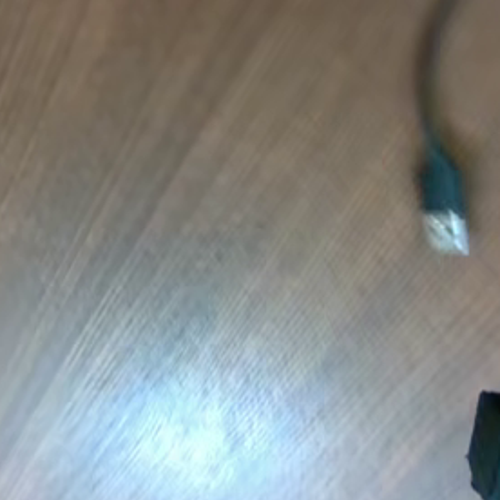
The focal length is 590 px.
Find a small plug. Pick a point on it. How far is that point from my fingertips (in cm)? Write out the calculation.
Where the fingertips would meet: at (200, 420), depth ~ 9.5 cm
Small plug: at (439, 180), depth ~ 19.9 cm
Forward = object depth - fingertip depth = 19.9 - 9.5 = 10.4 cm
Right of the fingertips ~ 8.0 cm
Down from the fingertips ~ -4.3 cm
Straight-line distance = sqrt(forward**2 + right**2 + down**2) = sqrt(10.4**2 + 8.0**2 + (-4.3)**2) = 13.8 cm
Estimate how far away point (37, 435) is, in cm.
30.3
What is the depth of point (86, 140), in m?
0.26
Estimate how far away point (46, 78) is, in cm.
26.6
